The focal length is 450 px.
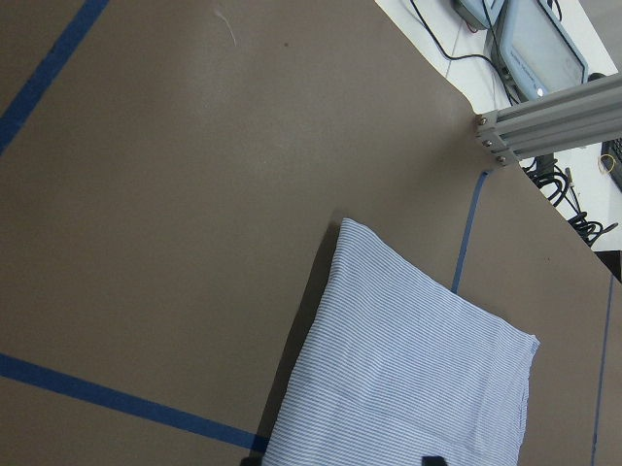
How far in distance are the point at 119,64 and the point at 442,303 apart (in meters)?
0.351

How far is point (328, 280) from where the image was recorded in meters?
0.366

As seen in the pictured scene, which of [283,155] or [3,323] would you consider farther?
[283,155]

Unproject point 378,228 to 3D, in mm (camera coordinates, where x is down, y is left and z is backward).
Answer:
(-6, -61, -411)

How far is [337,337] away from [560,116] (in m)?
0.318

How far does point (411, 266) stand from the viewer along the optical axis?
43.0 centimetres

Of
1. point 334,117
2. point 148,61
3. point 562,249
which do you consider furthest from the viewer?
point 562,249

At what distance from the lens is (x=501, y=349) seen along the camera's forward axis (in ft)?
1.669

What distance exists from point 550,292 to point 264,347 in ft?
1.502

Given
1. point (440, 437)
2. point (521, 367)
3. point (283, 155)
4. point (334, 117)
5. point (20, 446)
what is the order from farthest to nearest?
point (521, 367) > point (440, 437) > point (334, 117) > point (283, 155) > point (20, 446)

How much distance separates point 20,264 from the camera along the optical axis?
0.236 meters

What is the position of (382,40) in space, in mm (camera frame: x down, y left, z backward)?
(-190, -69, -438)

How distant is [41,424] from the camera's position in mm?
235

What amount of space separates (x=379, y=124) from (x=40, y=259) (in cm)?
30.1

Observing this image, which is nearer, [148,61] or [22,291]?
[22,291]

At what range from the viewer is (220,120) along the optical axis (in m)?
0.319

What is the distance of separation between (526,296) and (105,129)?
20.18 inches

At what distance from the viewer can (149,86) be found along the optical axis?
11.36 inches

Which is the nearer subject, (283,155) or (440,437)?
(283,155)

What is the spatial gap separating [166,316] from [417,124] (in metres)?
0.312

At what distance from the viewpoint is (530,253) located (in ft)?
1.920

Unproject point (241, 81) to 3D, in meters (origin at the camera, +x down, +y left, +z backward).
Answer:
(-0.114, 0.052, -0.333)

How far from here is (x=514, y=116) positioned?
49.4 centimetres
